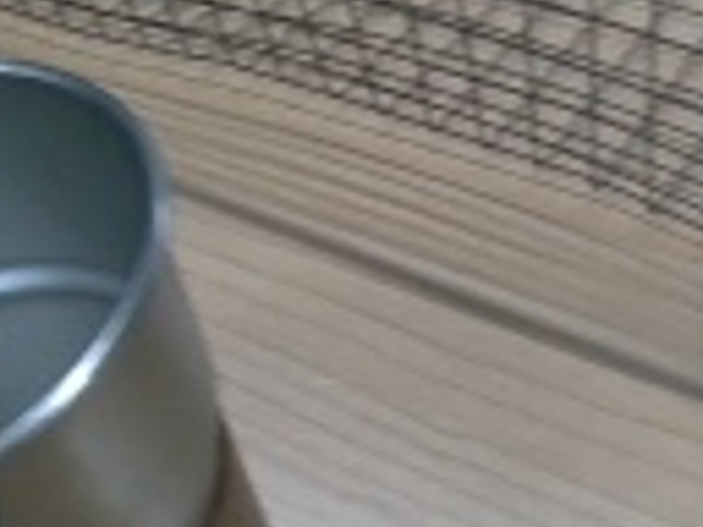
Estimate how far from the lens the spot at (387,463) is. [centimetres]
21.3 cm
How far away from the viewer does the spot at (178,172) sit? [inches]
10.9 in
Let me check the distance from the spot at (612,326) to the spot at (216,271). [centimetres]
8.3 cm
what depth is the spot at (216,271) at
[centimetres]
25.2 cm
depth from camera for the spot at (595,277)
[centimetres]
23.5 cm
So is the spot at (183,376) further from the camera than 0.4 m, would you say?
No
